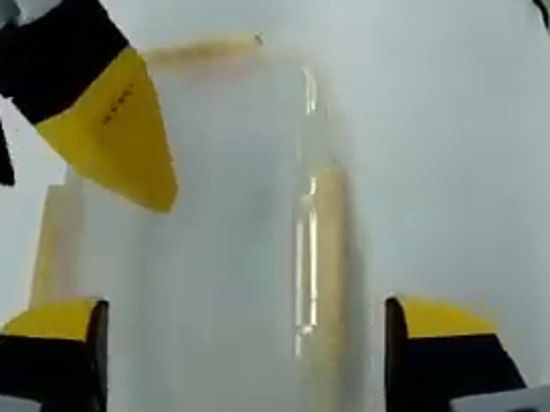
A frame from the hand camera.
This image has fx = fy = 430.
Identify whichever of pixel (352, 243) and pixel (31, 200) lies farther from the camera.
pixel (31, 200)
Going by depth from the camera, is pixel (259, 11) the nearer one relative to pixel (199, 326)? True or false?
false
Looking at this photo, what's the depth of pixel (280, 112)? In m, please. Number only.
0.23
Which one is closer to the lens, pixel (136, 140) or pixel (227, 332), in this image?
pixel (136, 140)
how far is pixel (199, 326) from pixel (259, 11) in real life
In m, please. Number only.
0.20
